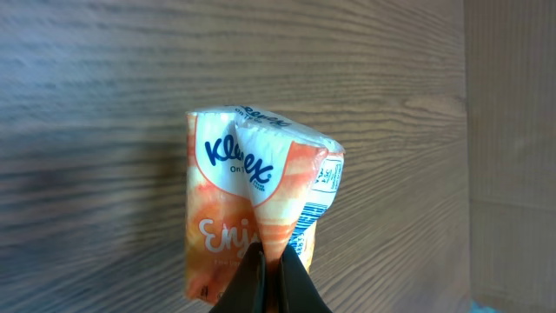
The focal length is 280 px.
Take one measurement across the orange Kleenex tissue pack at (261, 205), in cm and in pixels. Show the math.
Physical size ≈ 4.9 cm
Opposite edges: (186, 204), (329, 206)
Apparent size = √((329 − 186)² + (206 − 204)²) = 143 px
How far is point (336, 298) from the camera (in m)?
0.268
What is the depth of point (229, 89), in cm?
18.7
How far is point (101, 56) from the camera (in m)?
0.139
